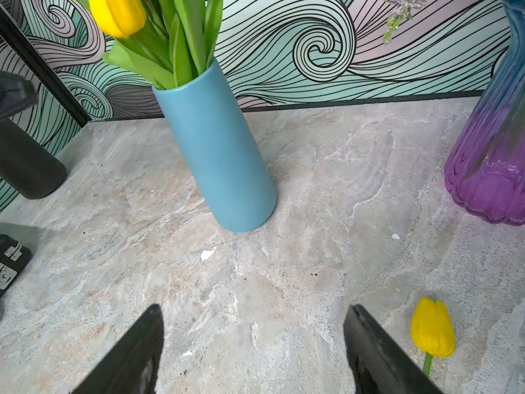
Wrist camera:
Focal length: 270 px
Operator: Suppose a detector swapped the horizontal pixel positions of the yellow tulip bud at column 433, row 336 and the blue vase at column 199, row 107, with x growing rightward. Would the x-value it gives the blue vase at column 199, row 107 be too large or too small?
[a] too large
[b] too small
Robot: a
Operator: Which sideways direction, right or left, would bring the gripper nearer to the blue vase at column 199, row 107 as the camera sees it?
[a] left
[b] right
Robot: a
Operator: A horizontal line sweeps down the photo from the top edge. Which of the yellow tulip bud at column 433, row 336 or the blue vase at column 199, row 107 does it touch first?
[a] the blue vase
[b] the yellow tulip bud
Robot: a
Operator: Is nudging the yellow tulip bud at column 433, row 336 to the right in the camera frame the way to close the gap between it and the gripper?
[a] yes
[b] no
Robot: b
